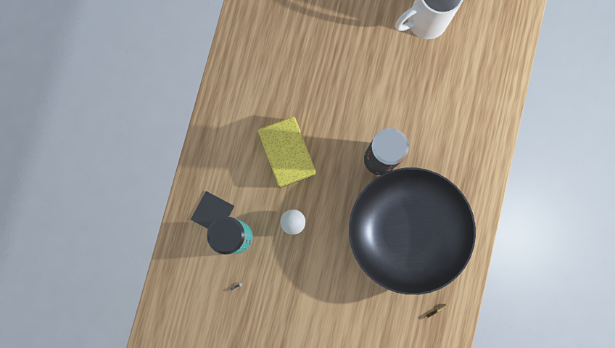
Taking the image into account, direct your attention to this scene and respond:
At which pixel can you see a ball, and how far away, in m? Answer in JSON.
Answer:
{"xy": [292, 222], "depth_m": 0.953}

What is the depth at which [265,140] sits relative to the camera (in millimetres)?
978

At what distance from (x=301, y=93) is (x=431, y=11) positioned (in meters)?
0.245

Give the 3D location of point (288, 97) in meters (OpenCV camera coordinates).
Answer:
(-0.032, -0.127, 1.018)

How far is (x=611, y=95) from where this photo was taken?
6.312 feet

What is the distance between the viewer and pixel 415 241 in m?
0.985

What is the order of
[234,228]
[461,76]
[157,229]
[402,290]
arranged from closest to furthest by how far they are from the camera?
[234,228], [402,290], [461,76], [157,229]

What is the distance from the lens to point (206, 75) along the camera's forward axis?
3.357 ft

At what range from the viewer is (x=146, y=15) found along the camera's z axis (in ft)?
6.422

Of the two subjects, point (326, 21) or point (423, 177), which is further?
point (326, 21)

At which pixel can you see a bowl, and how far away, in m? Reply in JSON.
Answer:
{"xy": [412, 230], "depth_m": 0.987}

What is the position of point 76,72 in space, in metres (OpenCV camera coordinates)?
(-0.726, -0.318, 1.935)

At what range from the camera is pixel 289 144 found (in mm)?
977

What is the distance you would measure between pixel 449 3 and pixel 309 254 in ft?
1.522

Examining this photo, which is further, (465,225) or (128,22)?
(128,22)

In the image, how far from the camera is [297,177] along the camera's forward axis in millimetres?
971

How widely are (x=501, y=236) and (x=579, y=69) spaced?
0.585 metres

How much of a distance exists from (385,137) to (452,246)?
225mm

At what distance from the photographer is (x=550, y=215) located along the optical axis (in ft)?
6.163
